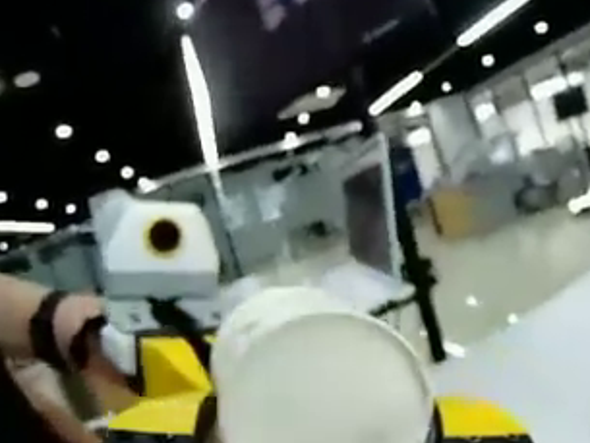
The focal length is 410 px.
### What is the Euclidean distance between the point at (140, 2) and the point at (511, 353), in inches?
Looks like 124.8 inches.

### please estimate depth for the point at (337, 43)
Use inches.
23.9 inches or so.

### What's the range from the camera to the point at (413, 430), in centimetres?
9.6 centimetres from the camera.

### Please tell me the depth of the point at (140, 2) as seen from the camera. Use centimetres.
Depth: 263.3 centimetres.

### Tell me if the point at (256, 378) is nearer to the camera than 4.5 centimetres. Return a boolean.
false

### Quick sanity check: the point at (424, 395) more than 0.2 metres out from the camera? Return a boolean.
false

